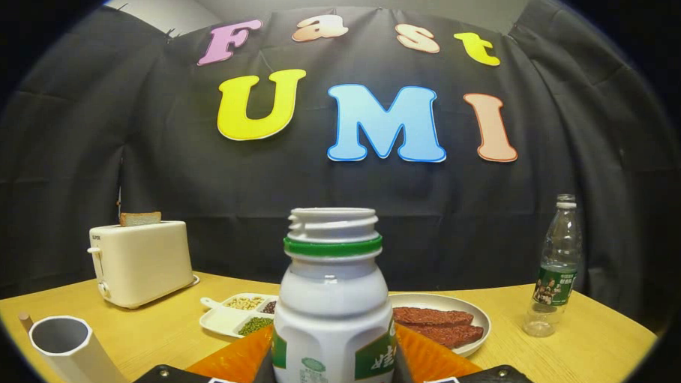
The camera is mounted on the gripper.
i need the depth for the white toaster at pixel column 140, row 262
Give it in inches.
13.6 in
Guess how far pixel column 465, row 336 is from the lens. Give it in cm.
23.4 cm
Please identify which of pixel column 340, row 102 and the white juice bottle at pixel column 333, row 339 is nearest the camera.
the white juice bottle at pixel column 333, row 339
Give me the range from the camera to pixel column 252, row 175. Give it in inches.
27.8 in
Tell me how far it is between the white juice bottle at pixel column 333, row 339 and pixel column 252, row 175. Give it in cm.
69.5 cm
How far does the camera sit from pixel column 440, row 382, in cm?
5.6 cm
